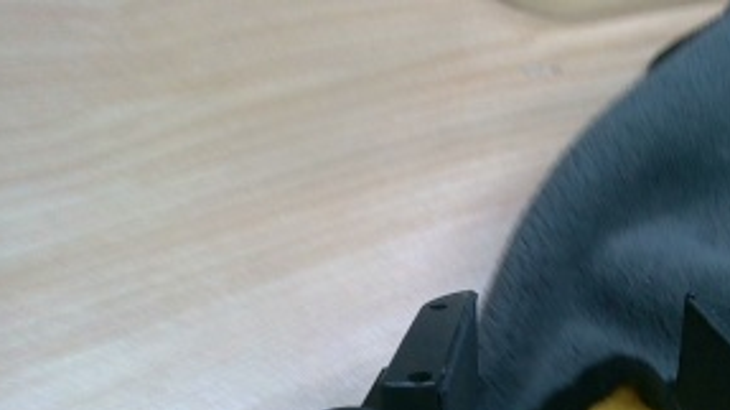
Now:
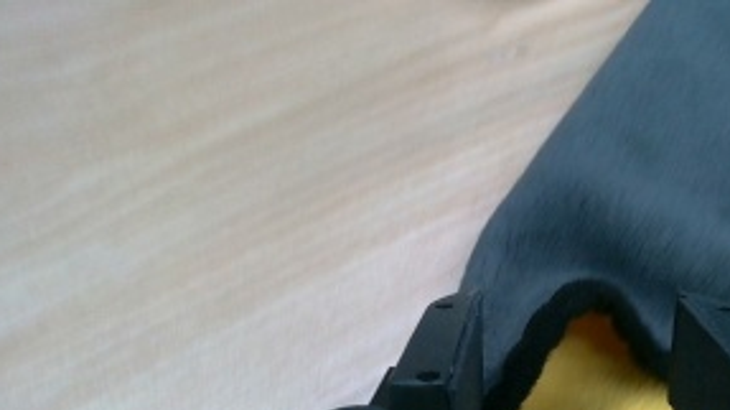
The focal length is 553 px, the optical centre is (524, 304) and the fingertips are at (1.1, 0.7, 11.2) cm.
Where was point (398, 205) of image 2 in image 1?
[434, 193]
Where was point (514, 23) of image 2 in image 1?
[551, 41]
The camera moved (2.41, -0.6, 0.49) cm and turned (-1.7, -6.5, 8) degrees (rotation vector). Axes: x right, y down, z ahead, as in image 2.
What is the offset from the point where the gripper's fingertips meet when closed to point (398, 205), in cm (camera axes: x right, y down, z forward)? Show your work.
In image 1: (434, 193)
Lens distortion: small
With the camera's turn undone = (434, 193) rotated by (1.7, 6.5, -8) degrees = (481, 187)
Parallax in x = 481 - 398 = 83 px
Pixels from centre = 481 - 524 = -43 px
Depth = (focal length · move right - pixels from centre · move ahead) / parallax = (553 · 2.41 - (-43) · 0.49) / 83 = (1332.73 - (-21.07)) / 83 = 1353.8 / 83 = 16.3 cm
Right of the camera = (x - centre x) · depth / focal length = (398 - 524) · 16.3 / 553 = -3.7 cm
Down from the camera = (y - centre y) · depth / focal length = (205 - 304) · 16.3 / 553 = -2.9 cm
Offset = (right, down, depth) - fingertips = (-3.7, -2.9, 16.3) - (1.1, 0.7, 11.2) = (-4.8, -3.6, 5.1) cm
Is that point where the fingertips would close? no
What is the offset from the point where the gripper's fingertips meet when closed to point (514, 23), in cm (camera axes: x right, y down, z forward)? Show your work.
In image 1: (551, 41)
Lens distortion: small
With the camera's turn undone = (551, 41) rotated by (1.7, 6.5, -8) degrees = (576, 13)
Parallax in x = 576 - 514 = 62 px
Pixels from centre = 576 - 524 = 52 px
Depth = (focal length · move right - pixels from centre · move ahead) / parallax = (553 · 2.41 - 52 · 0.49) / 62 = (1332.73 - 25.48) / 62 = 1307.25 / 62 = 21.1 cm
Right of the camera = (x - centre x) · depth / focal length = (514 - 524) · 21.1 / 553 = -0.4 cm
Down from the camera = (y - centre y) · depth / focal length = (23 - 304) · 21.1 / 553 = -10.7 cm
Offset = (right, down, depth) - fingertips = (-0.4, -10.7, 21.1) - (1.1, 0.7, 11.2) = (-1.5, -11.4, 9.9) cm
Is that point where the fingertips would close? no
